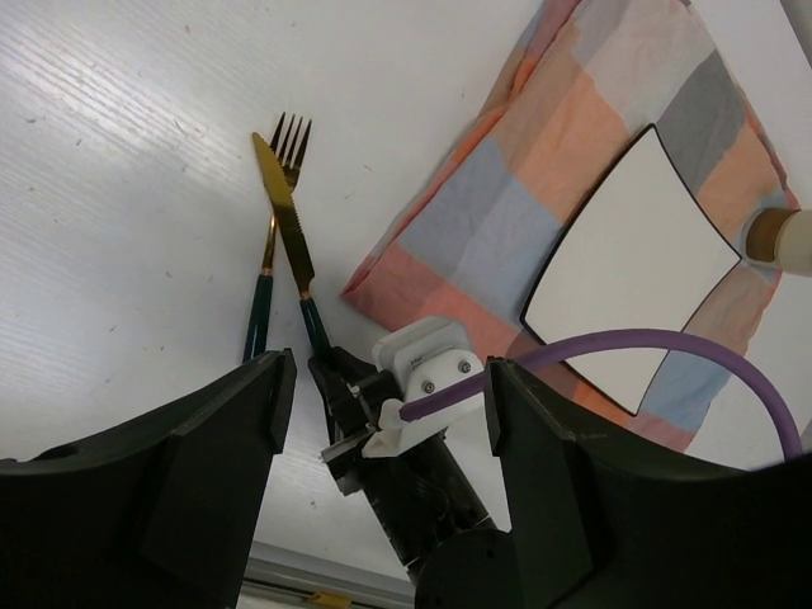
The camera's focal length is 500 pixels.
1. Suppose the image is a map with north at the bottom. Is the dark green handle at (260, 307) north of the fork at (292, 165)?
Yes.
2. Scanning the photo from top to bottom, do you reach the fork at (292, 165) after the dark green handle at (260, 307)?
No.
